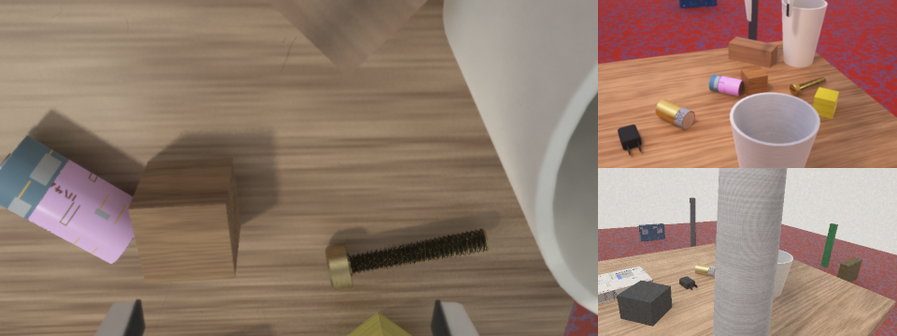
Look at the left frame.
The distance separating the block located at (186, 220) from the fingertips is 0.085 m.
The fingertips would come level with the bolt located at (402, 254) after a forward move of 0.095 m.
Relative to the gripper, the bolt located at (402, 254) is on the right.
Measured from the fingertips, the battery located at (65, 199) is 0.115 m away.
